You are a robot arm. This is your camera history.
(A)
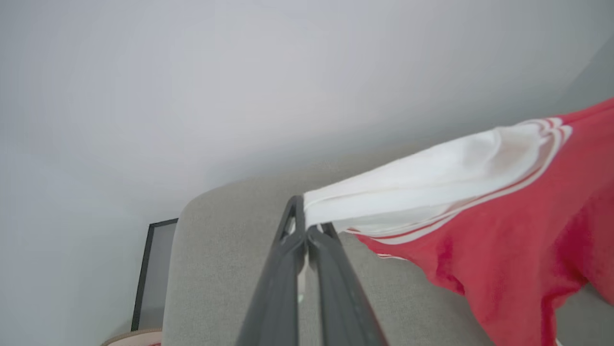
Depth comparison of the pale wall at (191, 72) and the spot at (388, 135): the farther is the spot at (388, 135).
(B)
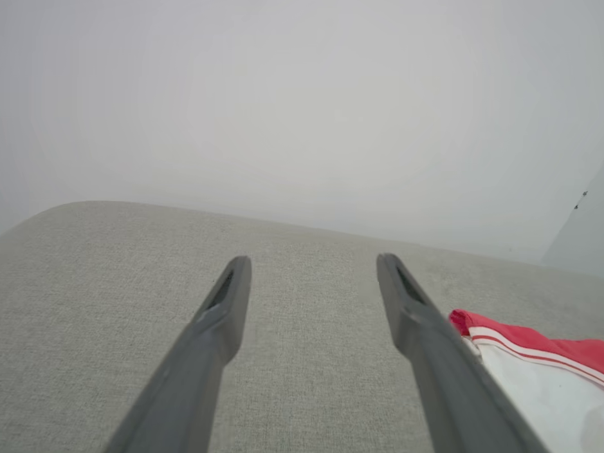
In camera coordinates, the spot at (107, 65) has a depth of 0.53 metres.
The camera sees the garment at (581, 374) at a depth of 0.27 metres.
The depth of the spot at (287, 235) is 0.46 metres.
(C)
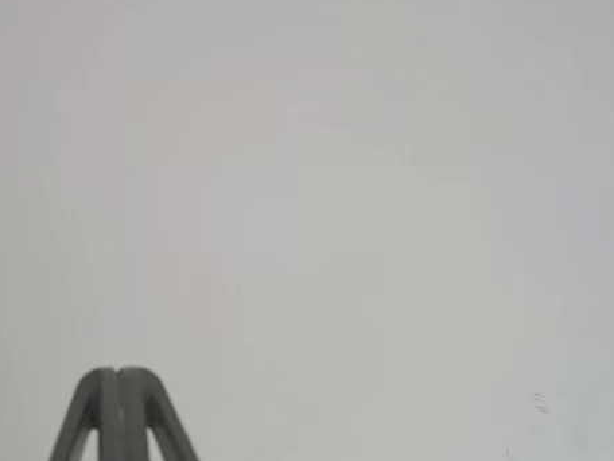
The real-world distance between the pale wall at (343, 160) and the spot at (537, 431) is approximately 0.41 metres.
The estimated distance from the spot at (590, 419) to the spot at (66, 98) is 0.65 metres.
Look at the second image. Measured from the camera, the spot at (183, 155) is 0.61 metres away.
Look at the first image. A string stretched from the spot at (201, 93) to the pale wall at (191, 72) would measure 0.05 metres.
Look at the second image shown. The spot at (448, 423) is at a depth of 0.06 metres.
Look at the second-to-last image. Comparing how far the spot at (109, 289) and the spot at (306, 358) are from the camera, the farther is the spot at (109, 289).
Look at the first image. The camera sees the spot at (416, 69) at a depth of 0.46 metres.
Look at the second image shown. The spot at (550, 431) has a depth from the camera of 0.23 metres.
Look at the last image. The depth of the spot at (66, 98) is 0.53 metres.
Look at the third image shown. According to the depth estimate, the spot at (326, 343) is 0.70 metres from the camera.
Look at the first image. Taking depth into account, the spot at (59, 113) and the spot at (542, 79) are 1.08 metres apart.
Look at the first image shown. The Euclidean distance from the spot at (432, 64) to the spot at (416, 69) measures 0.03 metres.
